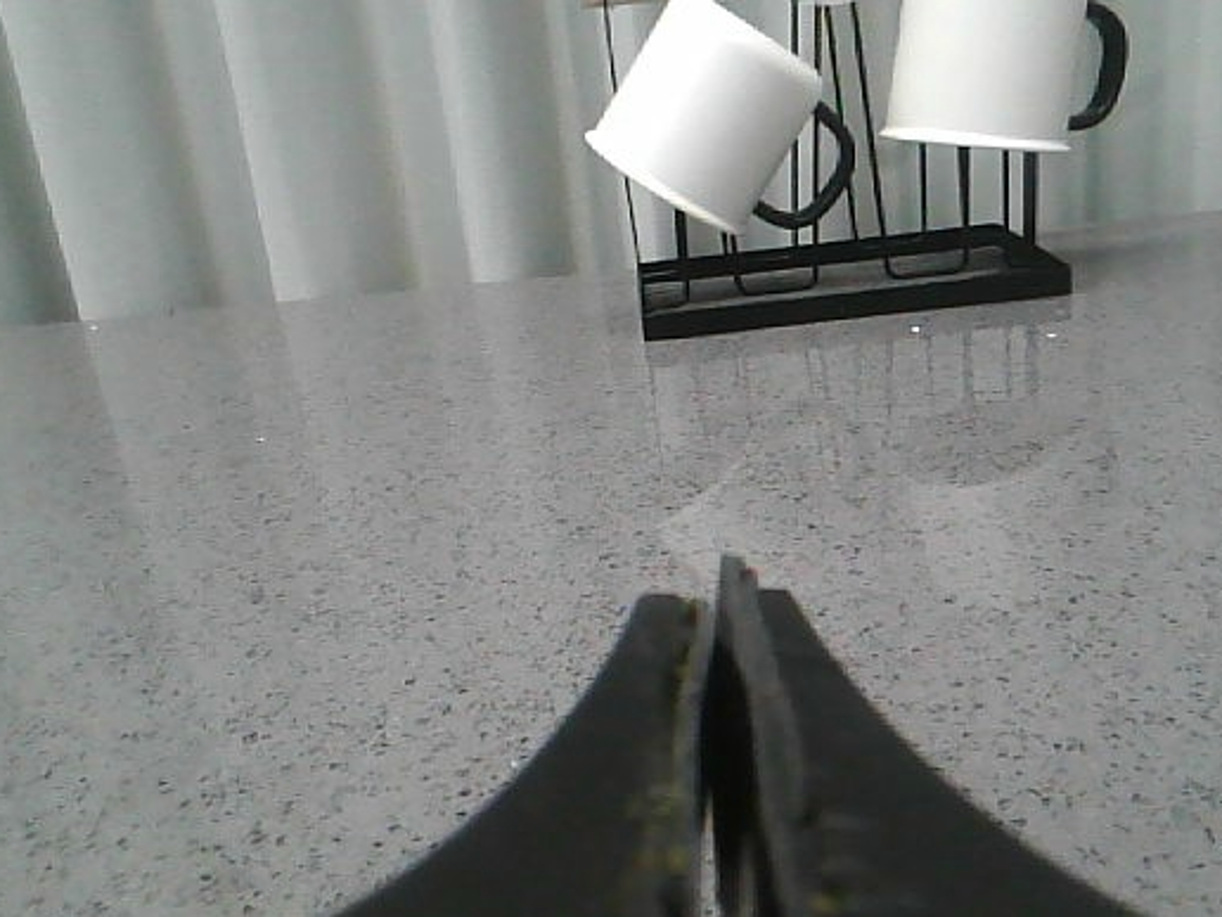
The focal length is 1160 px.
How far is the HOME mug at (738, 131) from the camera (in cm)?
59.2
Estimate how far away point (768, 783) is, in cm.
7.9
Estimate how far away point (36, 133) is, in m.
0.73
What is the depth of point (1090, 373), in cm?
50.4
